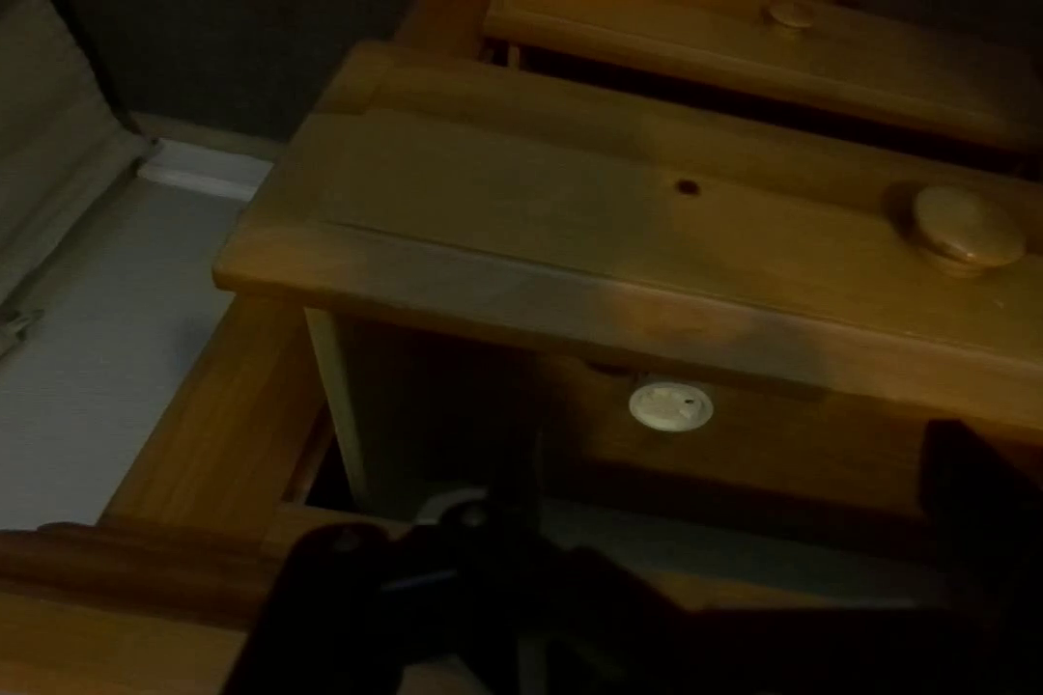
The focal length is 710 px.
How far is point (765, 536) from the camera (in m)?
0.601
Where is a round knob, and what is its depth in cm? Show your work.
Position in the image: (968, 235)
Edge pixels: (915, 231), (1020, 231)
Size in the image = 1020 - 915 = 105 px
True size ≈ 4.3 cm
Distance = focal length * true size / size in the image = 710 * 4.3 / 105 = 29.1 cm
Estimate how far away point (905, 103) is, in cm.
63.5
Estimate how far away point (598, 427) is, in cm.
48.4
